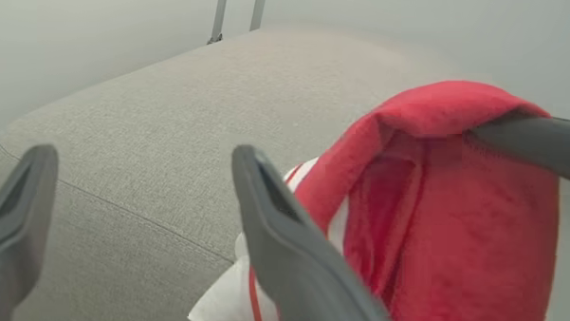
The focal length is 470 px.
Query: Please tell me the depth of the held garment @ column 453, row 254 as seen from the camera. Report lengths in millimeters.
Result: 235 millimeters
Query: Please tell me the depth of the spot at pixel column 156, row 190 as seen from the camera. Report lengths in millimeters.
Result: 400 millimeters
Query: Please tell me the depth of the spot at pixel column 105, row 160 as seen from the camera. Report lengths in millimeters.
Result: 421 millimeters
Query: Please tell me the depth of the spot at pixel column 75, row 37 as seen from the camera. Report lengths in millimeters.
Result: 897 millimeters
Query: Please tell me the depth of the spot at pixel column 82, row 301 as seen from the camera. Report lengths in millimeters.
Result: 395 millimeters
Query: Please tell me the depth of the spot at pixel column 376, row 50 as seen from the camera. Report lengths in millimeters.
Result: 986 millimeters
